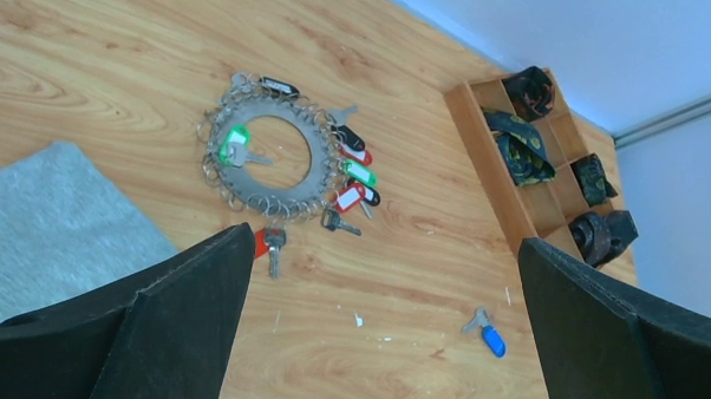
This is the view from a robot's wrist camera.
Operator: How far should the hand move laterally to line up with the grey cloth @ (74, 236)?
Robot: From here, 9.4 inches to the left.
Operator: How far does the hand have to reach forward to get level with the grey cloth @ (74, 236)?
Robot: Estimated 4.2 inches.
